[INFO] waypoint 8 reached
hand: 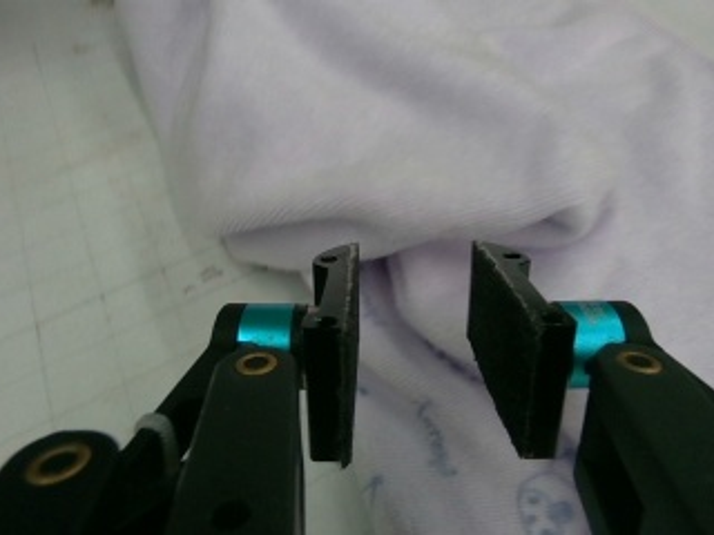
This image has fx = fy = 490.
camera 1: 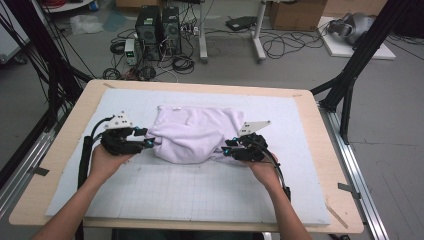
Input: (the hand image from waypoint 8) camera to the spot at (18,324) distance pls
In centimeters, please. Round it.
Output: Around 18 cm.
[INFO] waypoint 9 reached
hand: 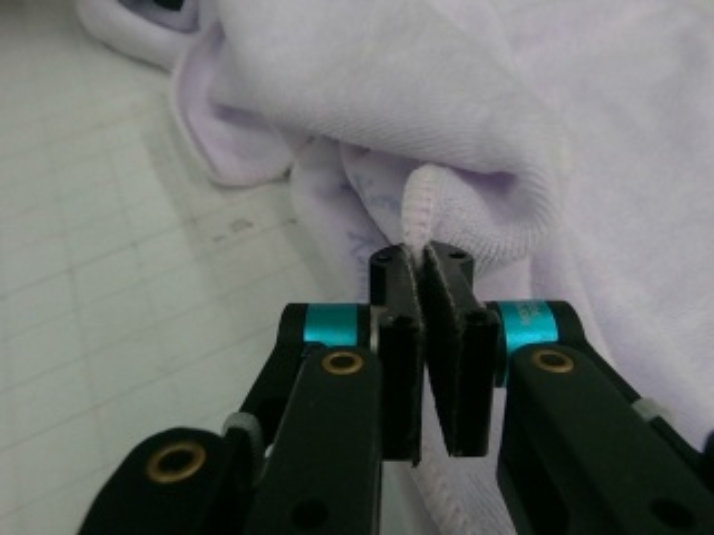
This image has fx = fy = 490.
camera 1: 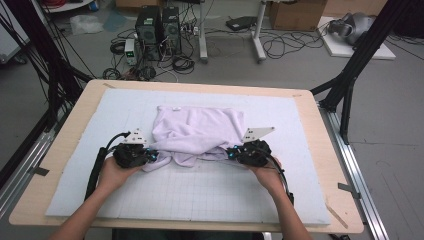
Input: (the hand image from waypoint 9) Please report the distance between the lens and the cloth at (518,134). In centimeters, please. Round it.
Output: About 13 cm from the camera.
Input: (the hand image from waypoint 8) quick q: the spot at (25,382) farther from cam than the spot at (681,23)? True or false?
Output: false
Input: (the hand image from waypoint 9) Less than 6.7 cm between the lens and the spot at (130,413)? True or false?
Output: false
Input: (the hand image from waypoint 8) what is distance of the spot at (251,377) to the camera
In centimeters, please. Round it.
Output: 7 cm, roughly.
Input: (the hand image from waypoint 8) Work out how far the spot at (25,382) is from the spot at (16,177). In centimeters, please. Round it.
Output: The distance is about 11 cm.
